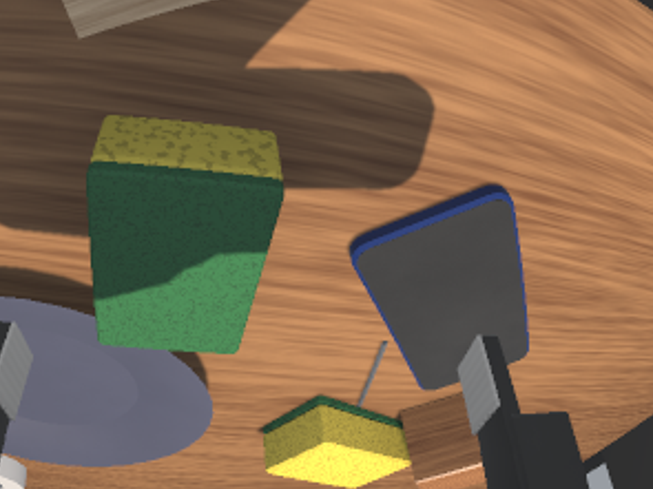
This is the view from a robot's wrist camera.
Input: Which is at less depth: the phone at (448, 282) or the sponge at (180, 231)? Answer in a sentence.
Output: Of the phone at (448, 282) and the sponge at (180, 231), the one in front from the camera's view is the sponge.
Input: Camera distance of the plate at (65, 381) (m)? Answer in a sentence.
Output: The plate at (65, 381) lies at roughly 0.252 m from the camera.
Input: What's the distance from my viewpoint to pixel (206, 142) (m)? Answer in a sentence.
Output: The z-distance from the camera to pixel (206, 142) is 0.150 m.
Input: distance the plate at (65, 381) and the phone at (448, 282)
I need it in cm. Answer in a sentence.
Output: Going straight from the plate at (65, 381) to the phone at (448, 282) covers 21.0 cm.
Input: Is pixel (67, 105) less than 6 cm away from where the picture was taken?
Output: no
